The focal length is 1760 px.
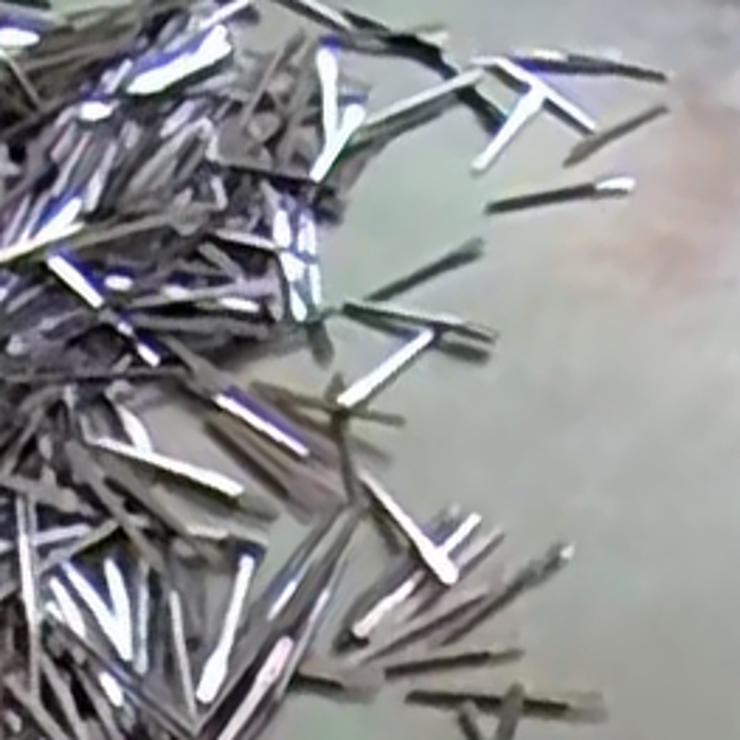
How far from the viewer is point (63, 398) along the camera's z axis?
2.254ft

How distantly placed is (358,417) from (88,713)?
166 mm

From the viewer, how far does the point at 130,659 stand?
0.594 metres

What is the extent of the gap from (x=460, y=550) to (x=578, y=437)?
74 mm

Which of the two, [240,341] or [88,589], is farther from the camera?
[240,341]

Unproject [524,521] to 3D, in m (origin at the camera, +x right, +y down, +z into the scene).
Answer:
(0.057, 0.055, 0.642)

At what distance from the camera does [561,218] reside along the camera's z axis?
2.558 feet

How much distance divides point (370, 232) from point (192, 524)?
0.186 m

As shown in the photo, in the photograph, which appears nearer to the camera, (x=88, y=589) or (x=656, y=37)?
(x=88, y=589)

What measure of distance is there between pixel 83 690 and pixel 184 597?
0.053 meters

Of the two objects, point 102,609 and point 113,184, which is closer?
point 102,609

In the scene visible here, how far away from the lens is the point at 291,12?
90.3cm

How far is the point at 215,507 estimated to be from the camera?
0.652 m

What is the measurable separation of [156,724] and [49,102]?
0.352 metres

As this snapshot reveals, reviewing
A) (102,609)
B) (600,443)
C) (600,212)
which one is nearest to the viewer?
(102,609)

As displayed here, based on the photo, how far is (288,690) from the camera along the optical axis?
0.591 metres

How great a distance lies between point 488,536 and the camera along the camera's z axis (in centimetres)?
63.6

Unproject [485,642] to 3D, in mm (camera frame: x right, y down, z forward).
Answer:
(40, 93, 605)

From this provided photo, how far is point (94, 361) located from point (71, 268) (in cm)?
5.0

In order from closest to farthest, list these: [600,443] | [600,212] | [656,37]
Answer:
[600,443]
[600,212]
[656,37]

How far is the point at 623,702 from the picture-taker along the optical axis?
58.7 centimetres

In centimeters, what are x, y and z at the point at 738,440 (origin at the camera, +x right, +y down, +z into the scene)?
(14.4, 2.8, 68.0)

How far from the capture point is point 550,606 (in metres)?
0.614
